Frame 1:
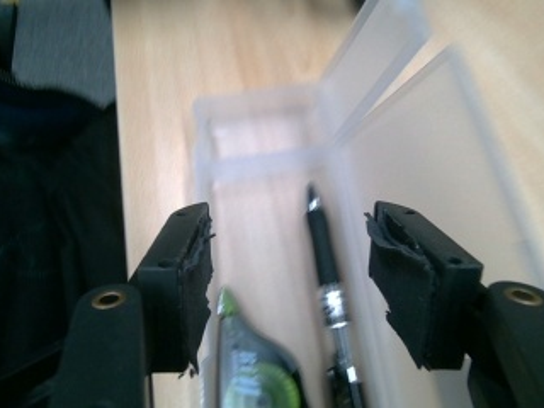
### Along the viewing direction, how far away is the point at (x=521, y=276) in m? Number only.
0.178

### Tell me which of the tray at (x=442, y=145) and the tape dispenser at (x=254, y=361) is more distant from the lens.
tray

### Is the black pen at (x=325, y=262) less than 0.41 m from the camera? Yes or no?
Yes.

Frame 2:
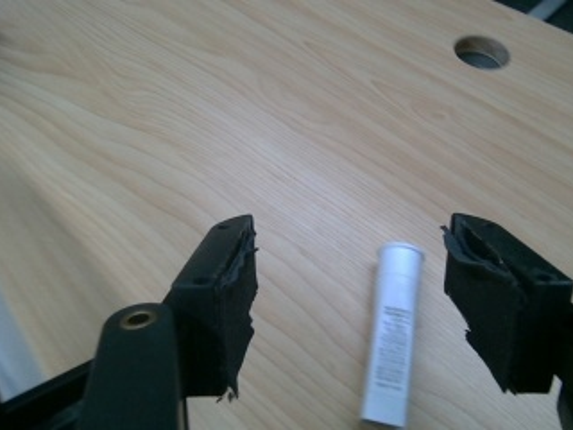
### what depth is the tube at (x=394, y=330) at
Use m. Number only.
0.185

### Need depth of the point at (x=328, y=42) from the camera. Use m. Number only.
0.345

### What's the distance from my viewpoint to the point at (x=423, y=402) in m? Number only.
0.188

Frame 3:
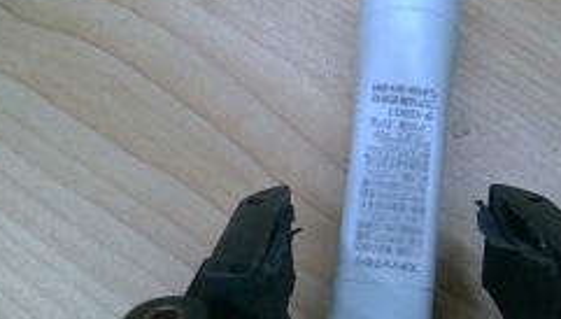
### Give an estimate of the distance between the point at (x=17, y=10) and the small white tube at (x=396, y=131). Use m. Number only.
0.114

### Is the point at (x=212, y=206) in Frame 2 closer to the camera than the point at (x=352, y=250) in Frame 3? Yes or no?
No.

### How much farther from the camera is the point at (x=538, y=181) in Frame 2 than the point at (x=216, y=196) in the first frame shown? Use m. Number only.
0.051

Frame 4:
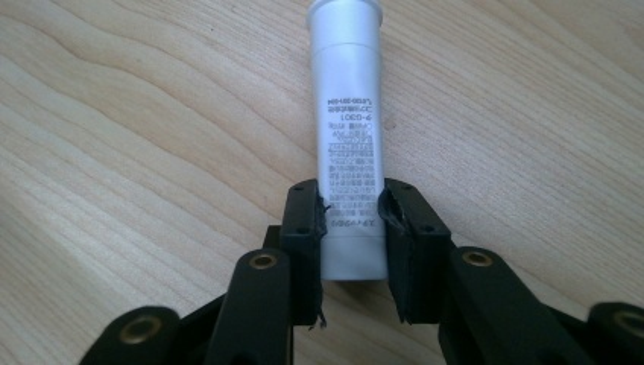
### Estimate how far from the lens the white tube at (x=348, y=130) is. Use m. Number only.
0.082

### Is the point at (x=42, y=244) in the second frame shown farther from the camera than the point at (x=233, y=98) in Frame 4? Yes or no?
Yes.

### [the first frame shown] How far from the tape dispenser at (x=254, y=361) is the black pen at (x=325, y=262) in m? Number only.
0.056

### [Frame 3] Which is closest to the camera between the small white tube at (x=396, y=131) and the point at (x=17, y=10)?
small white tube at (x=396, y=131)

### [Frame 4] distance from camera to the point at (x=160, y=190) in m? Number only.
0.117

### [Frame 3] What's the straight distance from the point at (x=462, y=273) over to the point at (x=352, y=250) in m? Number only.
0.033

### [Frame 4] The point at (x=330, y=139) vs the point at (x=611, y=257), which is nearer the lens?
point at (x=330, y=139)

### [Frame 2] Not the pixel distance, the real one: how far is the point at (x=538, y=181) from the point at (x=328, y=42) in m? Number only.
0.210

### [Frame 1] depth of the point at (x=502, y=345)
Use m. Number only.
0.060

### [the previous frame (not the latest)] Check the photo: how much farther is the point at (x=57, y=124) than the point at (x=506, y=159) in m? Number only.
0.021

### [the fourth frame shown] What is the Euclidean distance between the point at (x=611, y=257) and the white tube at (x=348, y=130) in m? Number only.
0.102

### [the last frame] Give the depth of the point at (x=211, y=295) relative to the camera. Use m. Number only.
0.108

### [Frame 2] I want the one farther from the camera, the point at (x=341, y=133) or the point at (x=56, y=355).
point at (x=341, y=133)

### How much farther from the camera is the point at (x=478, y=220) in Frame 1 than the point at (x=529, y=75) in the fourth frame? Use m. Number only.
0.065

